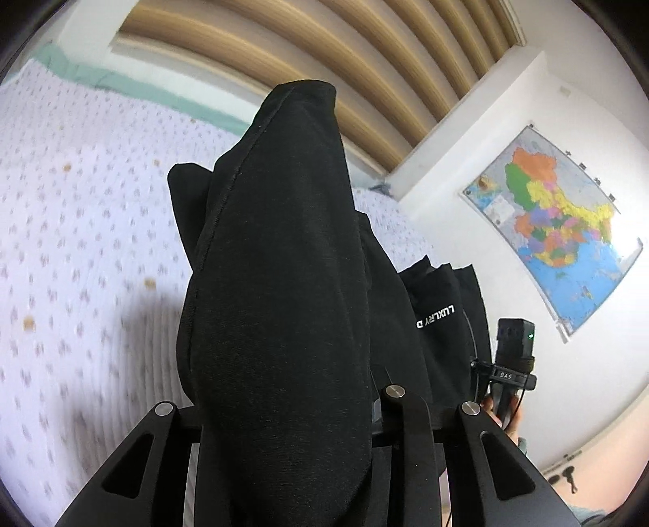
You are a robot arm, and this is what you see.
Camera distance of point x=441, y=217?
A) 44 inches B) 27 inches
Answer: A) 44 inches
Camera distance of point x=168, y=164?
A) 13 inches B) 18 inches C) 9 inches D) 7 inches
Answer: B) 18 inches
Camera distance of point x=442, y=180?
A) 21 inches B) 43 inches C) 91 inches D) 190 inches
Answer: B) 43 inches
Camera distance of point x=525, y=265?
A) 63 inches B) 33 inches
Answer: B) 33 inches
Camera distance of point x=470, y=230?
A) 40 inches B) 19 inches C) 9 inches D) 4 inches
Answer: A) 40 inches
